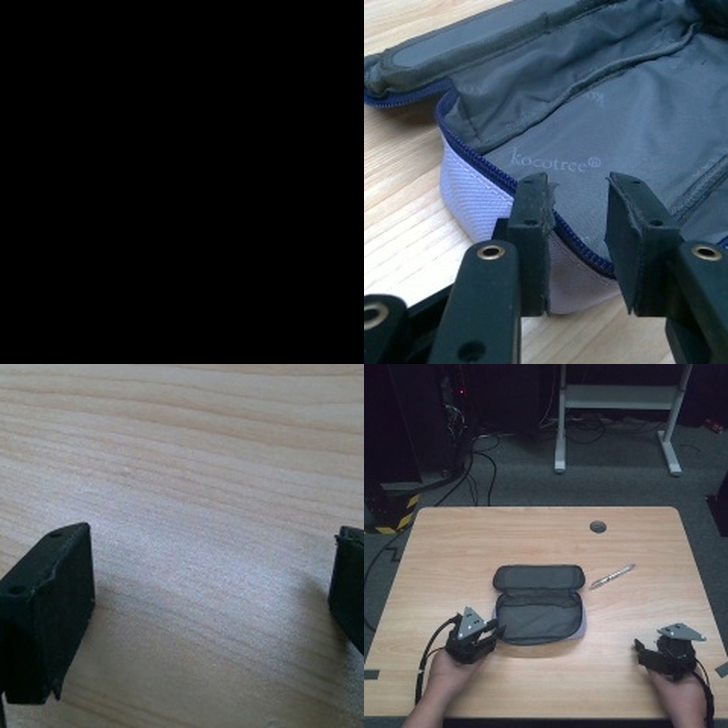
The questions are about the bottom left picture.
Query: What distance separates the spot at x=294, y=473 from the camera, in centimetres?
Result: 12.7 centimetres
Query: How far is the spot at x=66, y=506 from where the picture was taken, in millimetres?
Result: 121 millimetres
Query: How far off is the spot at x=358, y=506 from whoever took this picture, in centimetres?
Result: 12.1 centimetres
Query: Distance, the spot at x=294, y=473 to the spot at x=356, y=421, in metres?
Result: 0.036 metres
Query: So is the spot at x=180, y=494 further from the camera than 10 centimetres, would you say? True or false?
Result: true
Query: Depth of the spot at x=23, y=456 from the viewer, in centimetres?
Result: 13.0 centimetres
